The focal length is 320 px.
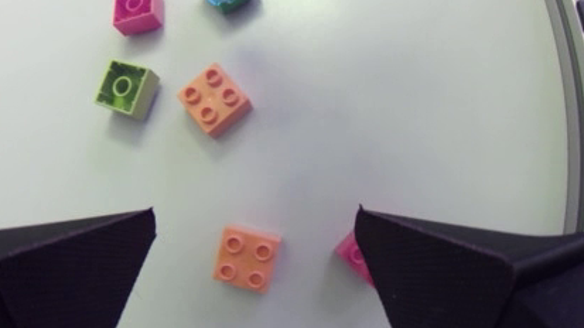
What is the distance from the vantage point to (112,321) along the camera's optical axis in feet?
0.244

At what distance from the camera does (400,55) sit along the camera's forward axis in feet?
0.644

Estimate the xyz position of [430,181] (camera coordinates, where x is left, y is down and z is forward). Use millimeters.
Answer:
(-87, 12, 188)

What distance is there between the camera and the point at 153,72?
0.180 m

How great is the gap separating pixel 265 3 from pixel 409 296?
19.6 cm

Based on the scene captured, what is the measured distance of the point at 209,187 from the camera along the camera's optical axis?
18.9 centimetres

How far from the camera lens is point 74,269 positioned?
60 mm

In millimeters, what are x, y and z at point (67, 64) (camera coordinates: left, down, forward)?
(175, -76, 198)

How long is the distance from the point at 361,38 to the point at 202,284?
0.611ft

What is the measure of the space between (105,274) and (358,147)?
153 millimetres

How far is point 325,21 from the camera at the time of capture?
0.653 ft

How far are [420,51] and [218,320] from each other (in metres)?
0.217

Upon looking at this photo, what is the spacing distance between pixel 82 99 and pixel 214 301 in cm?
16.9

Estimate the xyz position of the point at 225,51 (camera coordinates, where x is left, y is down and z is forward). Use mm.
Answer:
(43, -73, 197)

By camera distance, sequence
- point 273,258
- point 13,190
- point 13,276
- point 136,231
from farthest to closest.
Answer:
point 13,190 → point 273,258 → point 136,231 → point 13,276

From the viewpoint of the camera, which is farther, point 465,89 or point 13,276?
point 465,89

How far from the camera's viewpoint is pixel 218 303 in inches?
7.15

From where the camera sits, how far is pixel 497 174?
0.188 meters

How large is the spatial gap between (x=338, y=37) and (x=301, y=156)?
82 millimetres

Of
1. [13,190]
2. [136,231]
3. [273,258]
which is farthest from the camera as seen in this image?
[13,190]

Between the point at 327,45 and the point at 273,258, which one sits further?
the point at 327,45

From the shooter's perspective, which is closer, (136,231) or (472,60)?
(136,231)

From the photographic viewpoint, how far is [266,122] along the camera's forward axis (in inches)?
7.57
